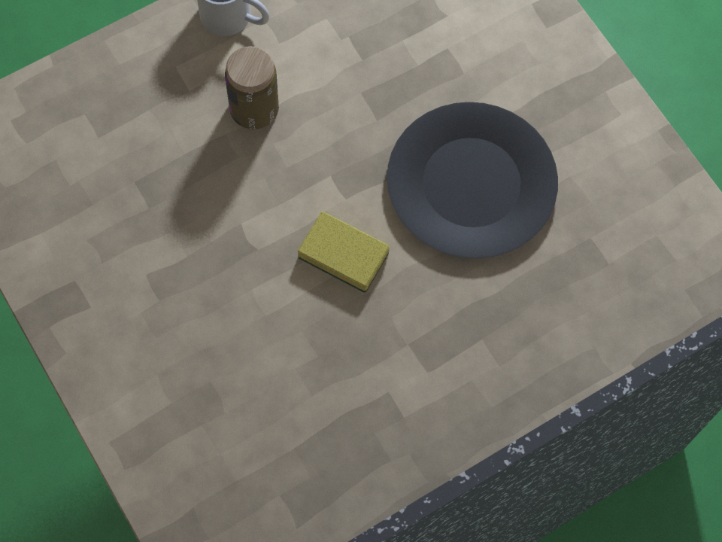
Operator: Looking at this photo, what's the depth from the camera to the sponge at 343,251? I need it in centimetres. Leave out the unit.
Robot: 191
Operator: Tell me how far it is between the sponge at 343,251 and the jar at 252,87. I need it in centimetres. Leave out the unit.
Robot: 24
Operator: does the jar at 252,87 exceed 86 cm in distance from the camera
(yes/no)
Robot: yes
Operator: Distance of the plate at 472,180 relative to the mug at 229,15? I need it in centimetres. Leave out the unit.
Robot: 41
